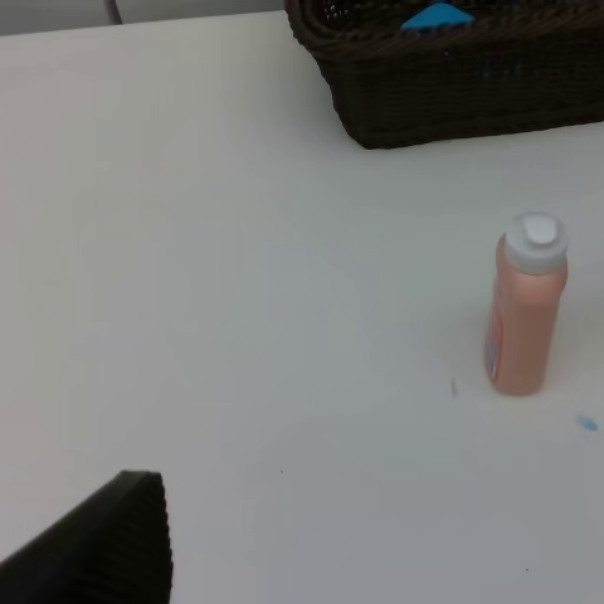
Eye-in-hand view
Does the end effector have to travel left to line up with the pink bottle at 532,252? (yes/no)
no
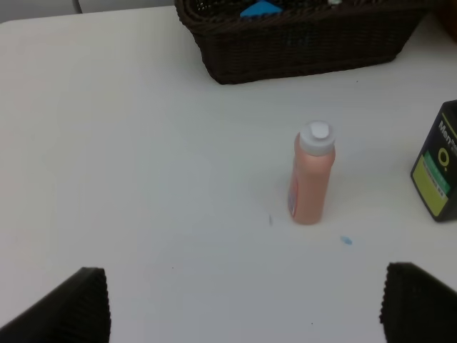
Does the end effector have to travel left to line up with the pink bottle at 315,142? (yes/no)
no
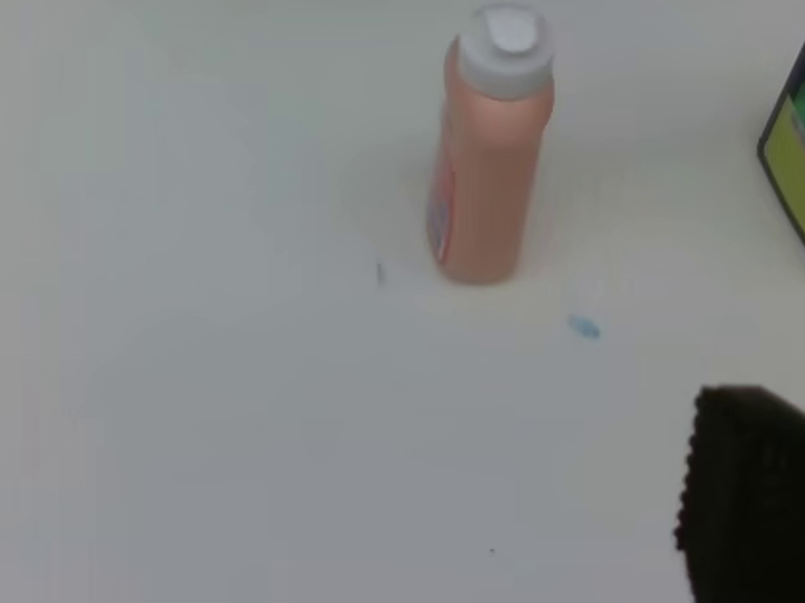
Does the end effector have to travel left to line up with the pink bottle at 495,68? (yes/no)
no
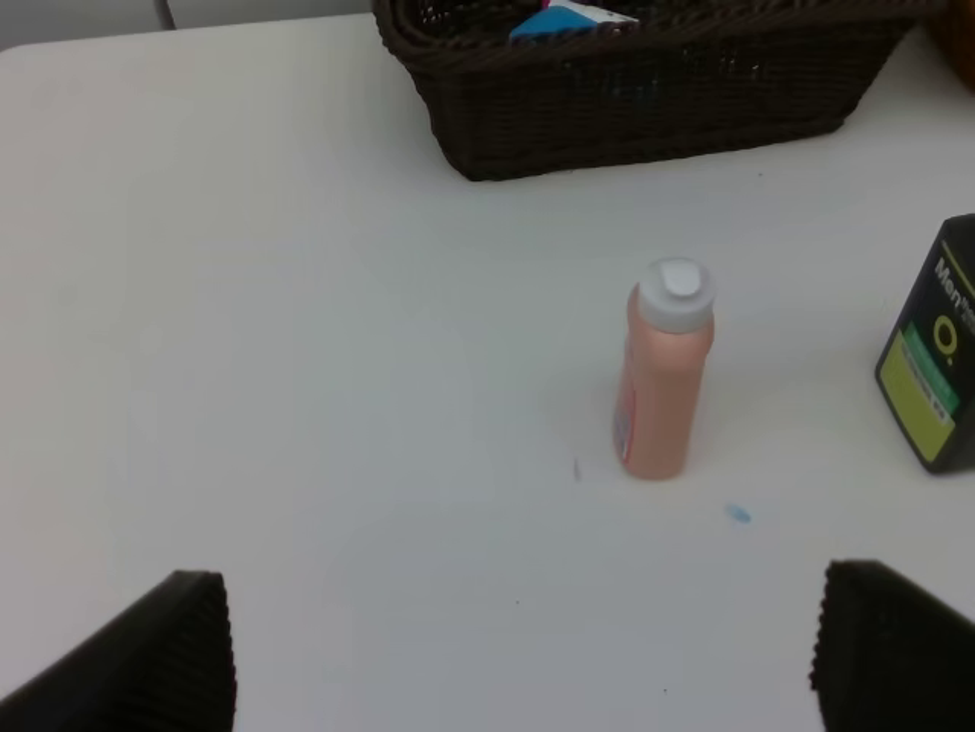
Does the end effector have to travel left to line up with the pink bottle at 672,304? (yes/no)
no
